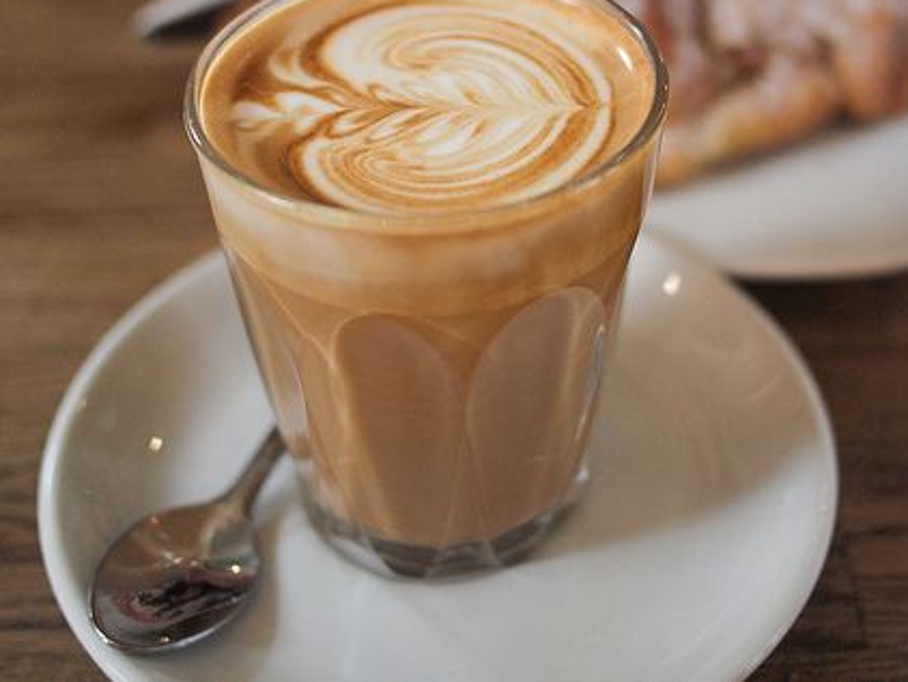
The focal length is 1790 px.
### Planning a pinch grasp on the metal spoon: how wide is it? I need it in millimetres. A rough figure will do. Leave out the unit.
24

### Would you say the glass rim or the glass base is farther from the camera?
glass base

